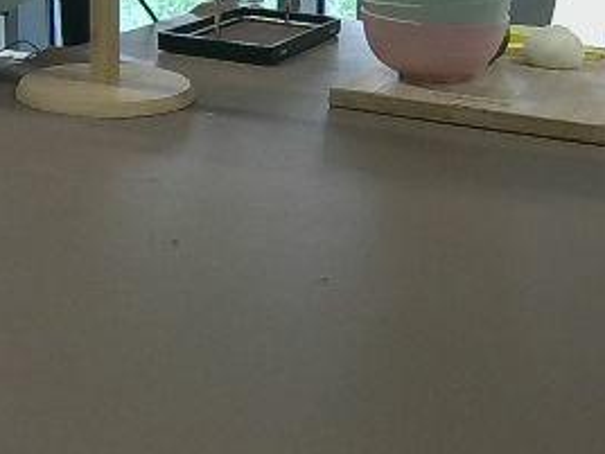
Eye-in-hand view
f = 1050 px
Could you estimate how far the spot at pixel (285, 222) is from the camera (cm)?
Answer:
62.8 centimetres
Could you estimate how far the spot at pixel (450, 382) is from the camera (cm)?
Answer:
45.0 centimetres
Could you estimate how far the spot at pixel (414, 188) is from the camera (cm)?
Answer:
69.9 centimetres
